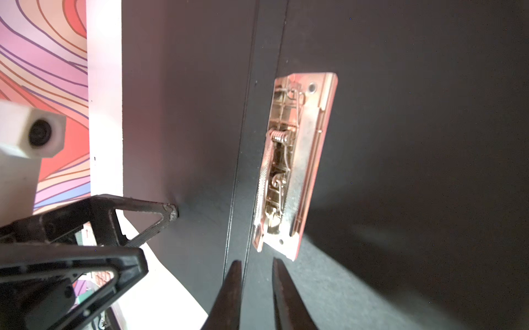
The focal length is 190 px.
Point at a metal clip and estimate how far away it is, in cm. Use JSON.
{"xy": [304, 92], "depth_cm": 9.8}
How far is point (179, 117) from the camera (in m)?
0.168
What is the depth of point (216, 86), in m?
0.134
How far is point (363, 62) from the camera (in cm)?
8.2
